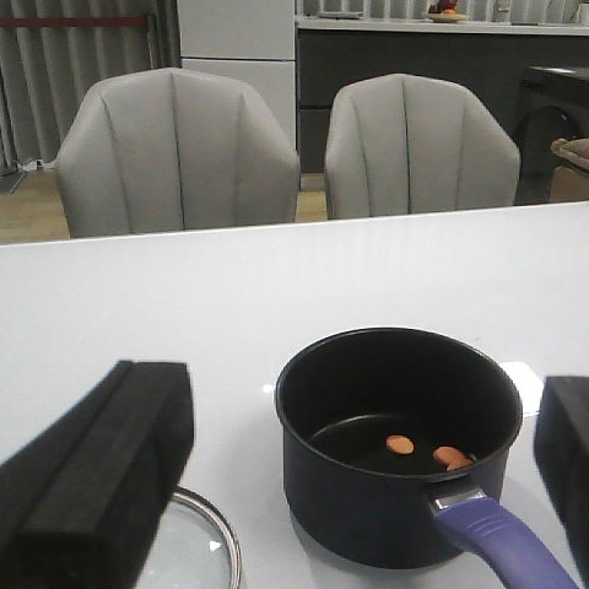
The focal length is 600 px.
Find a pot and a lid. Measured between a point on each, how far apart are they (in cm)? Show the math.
Pot: pixel (387, 509), depth ~ 35.8 cm
Lid: pixel (193, 555), depth ~ 39.3 cm
Difference across the image ~ 13.1 cm
Depth difference = 39.3 - 35.8 = 3.5 cm
Distance = sqrt(difference across the image**2 + depth difference**2) = sqrt(13.1**2 + 3.5**2) = 13.6 cm
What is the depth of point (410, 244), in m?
0.884
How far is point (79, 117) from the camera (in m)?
1.179
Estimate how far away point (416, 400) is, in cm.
50.0
